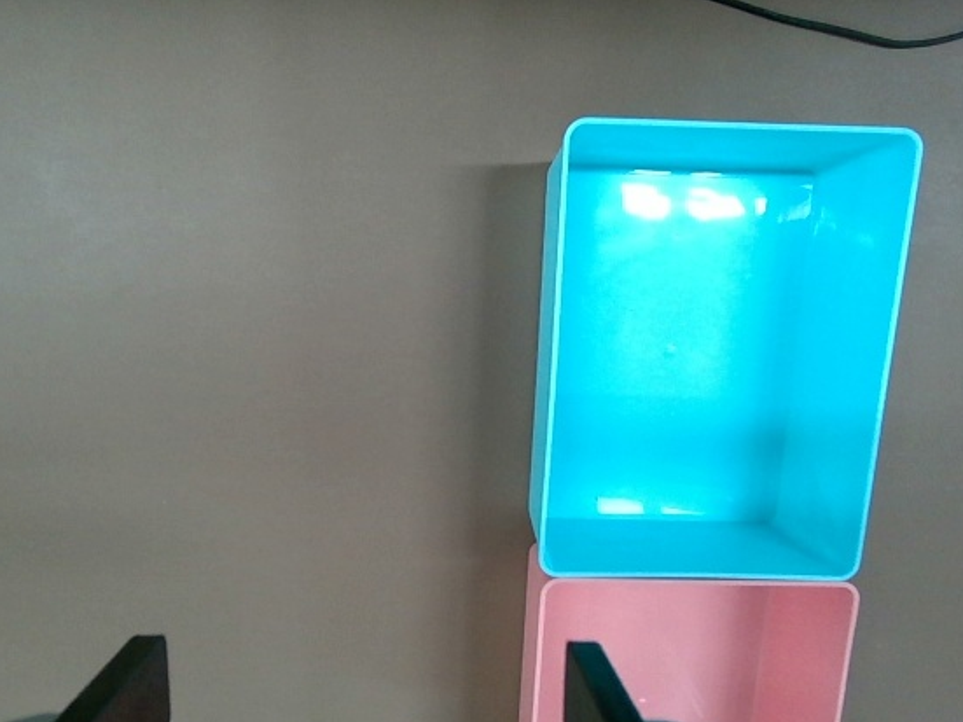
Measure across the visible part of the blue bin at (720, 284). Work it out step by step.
Actual size ≈ 31.9 cm
Edges: (711, 576), (736, 125)
Apparent size = √((736 − 711)² + (576 − 125)²) = 452 px
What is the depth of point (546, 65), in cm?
52.8
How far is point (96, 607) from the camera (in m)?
0.603
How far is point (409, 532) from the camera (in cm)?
59.4
